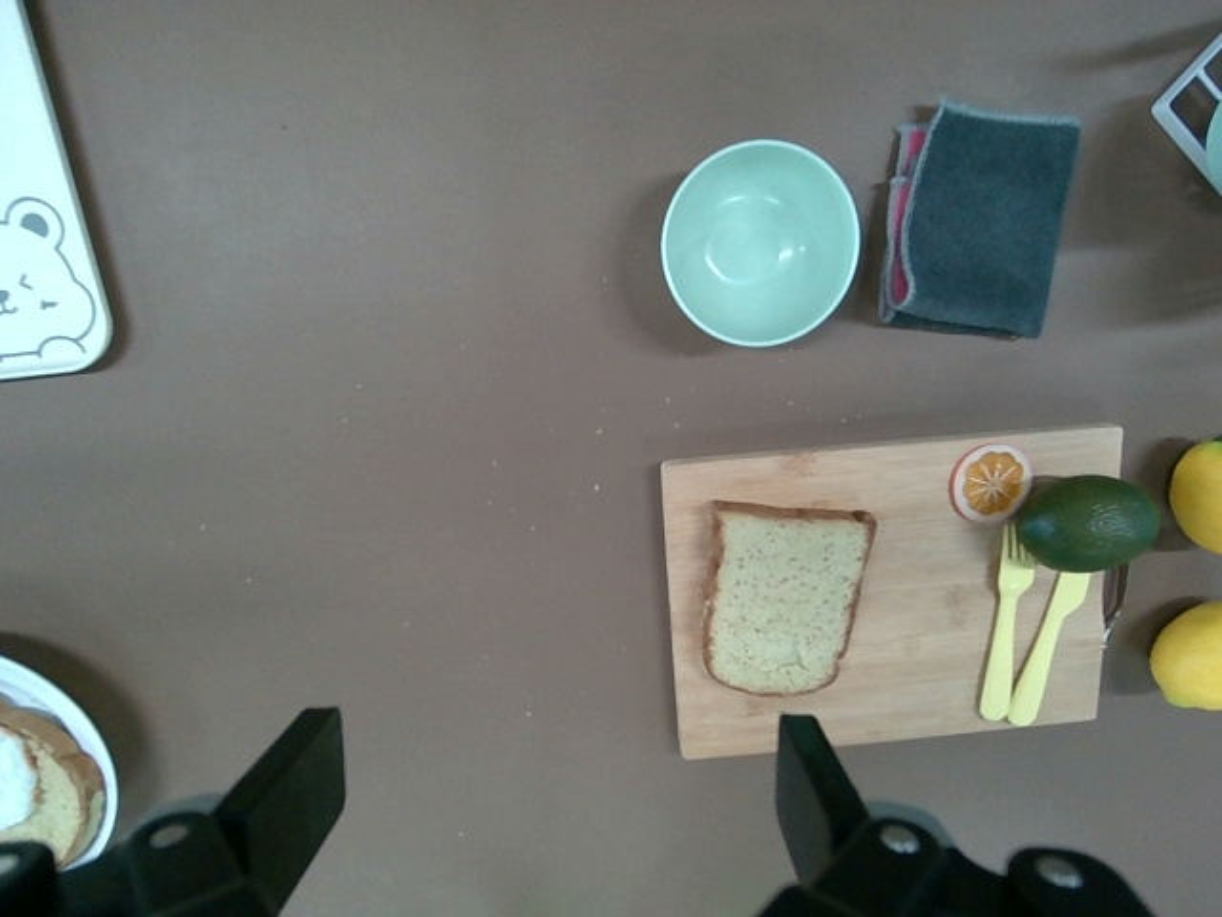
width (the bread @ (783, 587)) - 10.9 centimeters
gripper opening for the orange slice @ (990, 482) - 5.6 centimeters
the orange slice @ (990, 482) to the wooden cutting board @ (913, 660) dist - 14.7 centimeters
